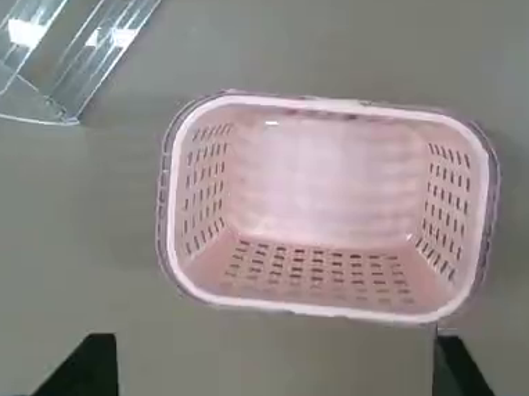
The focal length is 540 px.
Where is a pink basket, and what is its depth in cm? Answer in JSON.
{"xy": [302, 204], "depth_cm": 65.2}
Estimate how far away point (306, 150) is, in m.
0.643
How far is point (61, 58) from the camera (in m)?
0.638
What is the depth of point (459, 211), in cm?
52.6
